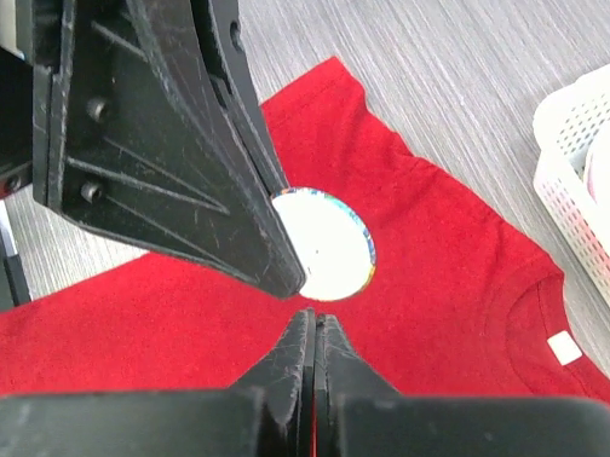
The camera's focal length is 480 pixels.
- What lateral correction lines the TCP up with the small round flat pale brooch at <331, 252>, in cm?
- Right 0.4 cm
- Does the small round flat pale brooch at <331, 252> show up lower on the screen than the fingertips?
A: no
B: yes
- A
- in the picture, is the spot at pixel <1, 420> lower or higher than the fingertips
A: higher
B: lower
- B
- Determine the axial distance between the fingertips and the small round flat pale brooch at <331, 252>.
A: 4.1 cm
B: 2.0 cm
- B
